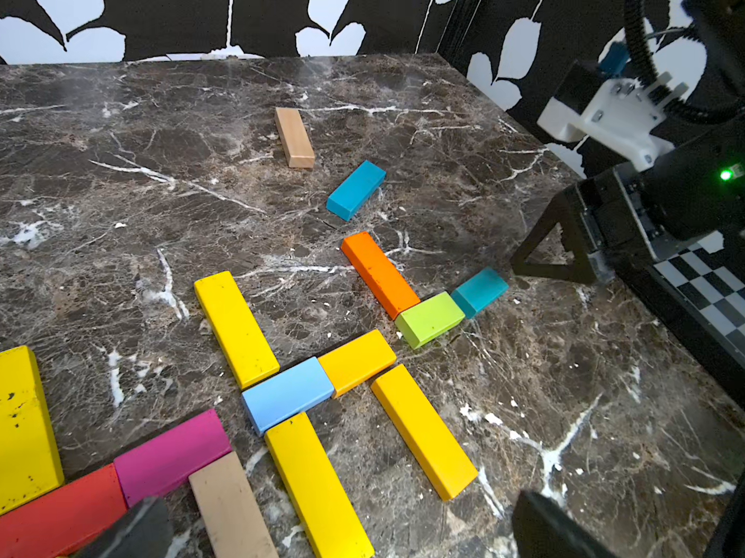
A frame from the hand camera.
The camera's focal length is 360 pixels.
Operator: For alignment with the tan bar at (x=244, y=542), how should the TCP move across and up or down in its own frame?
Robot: left by 2.0 inches / down by 4.4 inches
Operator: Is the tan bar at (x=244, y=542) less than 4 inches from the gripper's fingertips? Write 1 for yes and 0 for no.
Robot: 0
